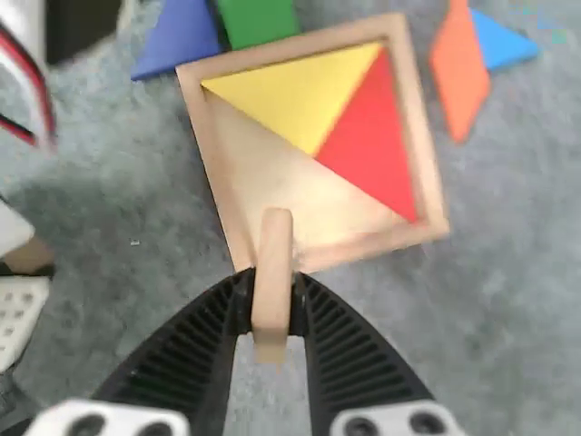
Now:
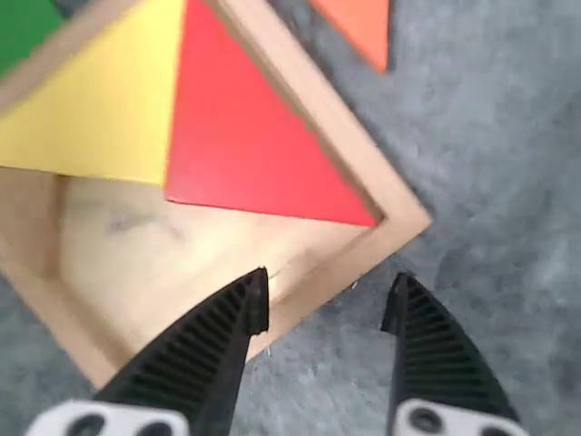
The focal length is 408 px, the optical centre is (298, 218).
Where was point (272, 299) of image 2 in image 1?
[341, 240]
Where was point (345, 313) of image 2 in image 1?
[376, 266]
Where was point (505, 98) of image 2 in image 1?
[511, 185]
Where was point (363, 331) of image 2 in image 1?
[381, 280]
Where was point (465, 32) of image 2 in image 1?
[508, 140]
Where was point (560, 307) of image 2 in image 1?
[488, 309]
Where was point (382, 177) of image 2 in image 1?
[433, 200]
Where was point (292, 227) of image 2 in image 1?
[370, 205]
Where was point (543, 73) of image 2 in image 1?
[536, 181]
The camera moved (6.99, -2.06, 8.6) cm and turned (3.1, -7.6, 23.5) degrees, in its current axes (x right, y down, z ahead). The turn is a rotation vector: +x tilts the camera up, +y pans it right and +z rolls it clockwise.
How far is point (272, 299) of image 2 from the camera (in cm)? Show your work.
Same point in image 1: (341, 240)
Lens distortion: small
Corrected for the turn = (341, 240) rotated by (-3.1, 7.6, -23.5) degrees = (405, 232)
Shift in x = 405 - 272 = 133 px
Pixels from centre = 405 - 298 = 107 px
Depth = (focal length * move right - pixels from centre * move ahead) / shift = (408 * 6.99 - 107 * 8.6) / 133 = (2851.92 - 920.2) / 133 = 1931.72 / 133 = 14.5 cm
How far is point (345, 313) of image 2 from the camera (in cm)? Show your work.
Same point in image 1: (376, 266)
Lens distortion: small
Corrected for the turn = (376, 266) rotated by (-3.1, 7.6, -23.5) degrees = (451, 242)
Shift in x = 451 - 345 = 106 px
Pixels from centre = 451 - 298 = 153 px
Depth = (focal length * move right - pixels from centre * move ahead) / shift = (408 * 6.99 - 153 * 8.6) / 106 = (2851.92 - 1315.8) / 106 = 1536.12 / 106 = 14.5 cm
